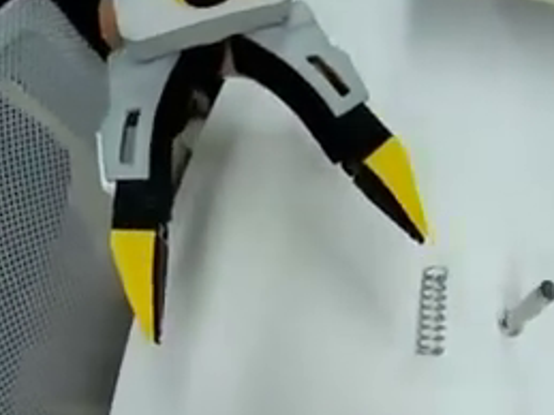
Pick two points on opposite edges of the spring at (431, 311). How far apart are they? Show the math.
True span ~ 5.4 cm
Endpoints: (431, 266), (431, 354)
Span in pixels = 354 - 266 = 88 px
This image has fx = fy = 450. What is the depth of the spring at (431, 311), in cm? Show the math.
Distance = focal length * true span / span in pixels = 450 * 5.4 / 88 = 27.6 cm
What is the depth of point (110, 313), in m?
0.291
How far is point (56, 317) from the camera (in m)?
0.246
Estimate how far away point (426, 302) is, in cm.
26.9
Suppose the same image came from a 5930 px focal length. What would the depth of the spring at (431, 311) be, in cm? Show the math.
Distance = focal length * true span / span in pixels = 5930 * 5.4 / 88 = 363.9 cm
